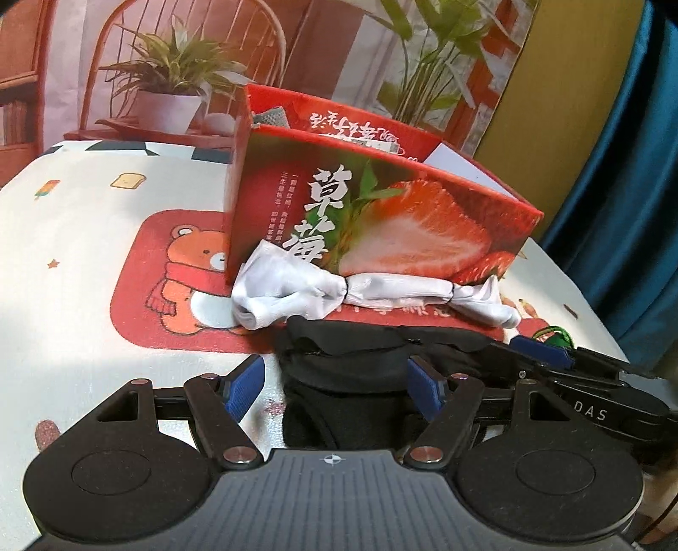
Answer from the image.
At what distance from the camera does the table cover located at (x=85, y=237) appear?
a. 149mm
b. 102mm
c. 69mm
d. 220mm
d.
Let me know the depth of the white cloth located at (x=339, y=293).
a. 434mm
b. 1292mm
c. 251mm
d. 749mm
c.
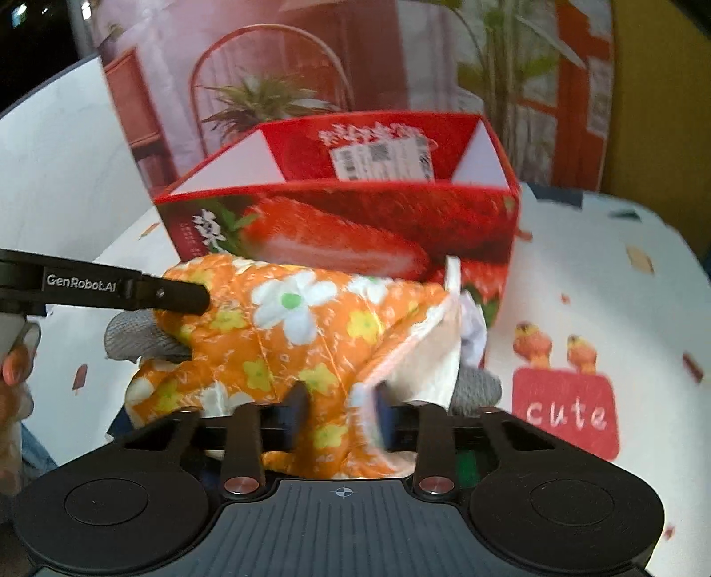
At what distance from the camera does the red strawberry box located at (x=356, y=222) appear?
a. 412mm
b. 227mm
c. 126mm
b.
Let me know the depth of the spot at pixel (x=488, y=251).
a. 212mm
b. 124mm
a.
